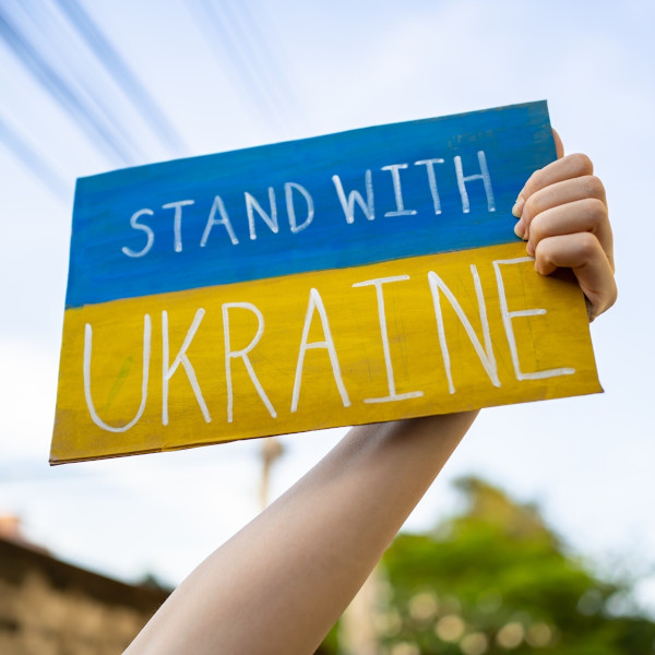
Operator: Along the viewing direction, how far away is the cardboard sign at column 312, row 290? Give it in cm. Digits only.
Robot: 74.1
